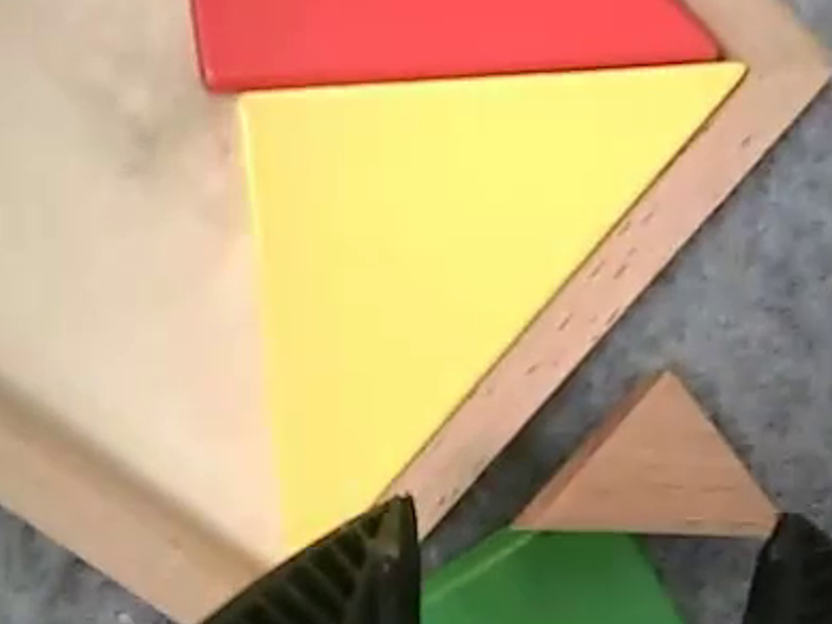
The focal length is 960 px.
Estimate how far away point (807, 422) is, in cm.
15.6
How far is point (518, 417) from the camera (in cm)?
13.7
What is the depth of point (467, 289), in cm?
13.3
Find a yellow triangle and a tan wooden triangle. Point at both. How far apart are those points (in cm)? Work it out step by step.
Yellow triangle: at (426, 210), depth ≈ 12.9 cm
Tan wooden triangle: at (655, 471), depth ≈ 13.6 cm
Difference across the image ≈ 4.8 cm
Depth difference = 13.6 - 12.9 = 0.7 cm
Total distance = √(difference across the image² + depth difference²) = √(4.8² + 0.7²) = 4.9 cm
